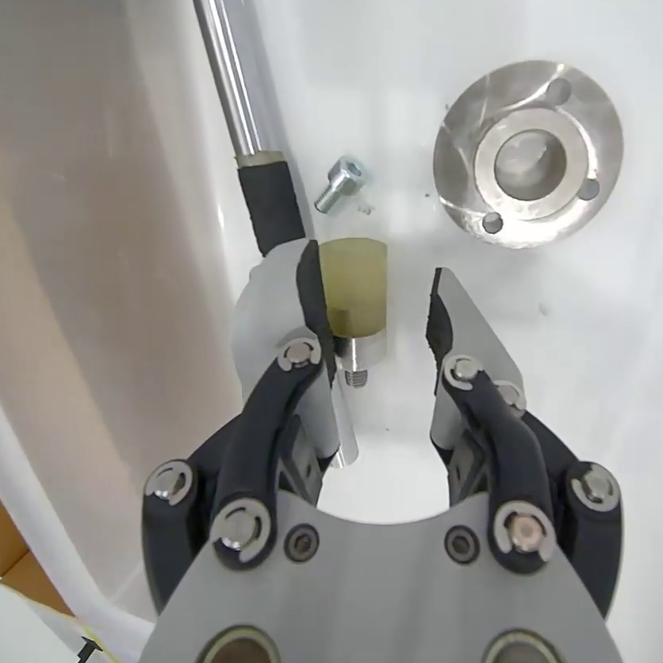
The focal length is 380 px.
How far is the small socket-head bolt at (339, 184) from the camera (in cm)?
14.2
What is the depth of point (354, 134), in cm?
13.5
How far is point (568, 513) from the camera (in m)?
0.068
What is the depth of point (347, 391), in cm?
17.8
